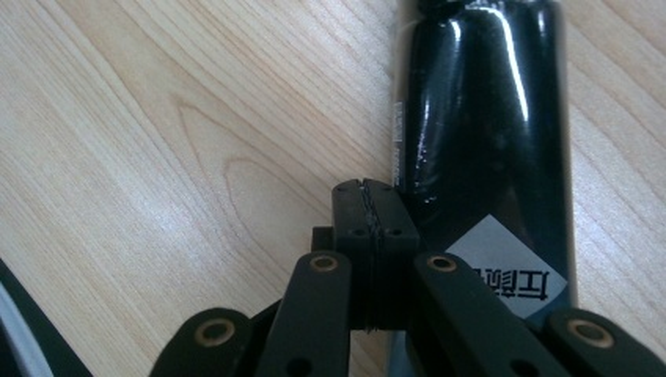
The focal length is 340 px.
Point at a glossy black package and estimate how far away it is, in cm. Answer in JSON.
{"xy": [481, 173], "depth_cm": 7.5}
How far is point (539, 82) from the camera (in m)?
0.085
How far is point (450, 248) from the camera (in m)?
0.079
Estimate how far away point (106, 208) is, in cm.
13.1
